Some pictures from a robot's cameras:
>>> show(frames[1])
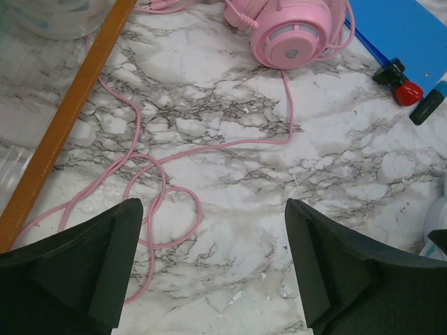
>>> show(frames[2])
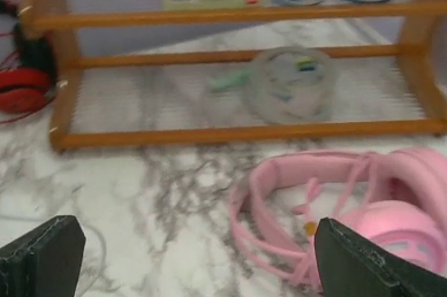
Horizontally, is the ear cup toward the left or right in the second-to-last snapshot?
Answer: Right
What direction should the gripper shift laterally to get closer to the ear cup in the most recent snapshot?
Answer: Right
